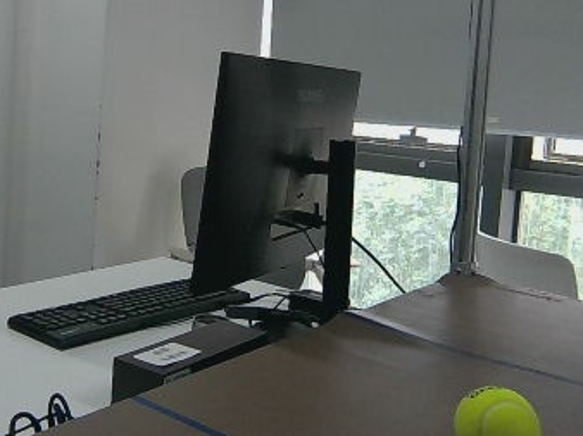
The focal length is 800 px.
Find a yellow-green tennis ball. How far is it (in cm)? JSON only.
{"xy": [497, 429], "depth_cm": 67.1}
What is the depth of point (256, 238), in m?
1.149
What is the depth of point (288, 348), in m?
1.009
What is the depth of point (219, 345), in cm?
104.6
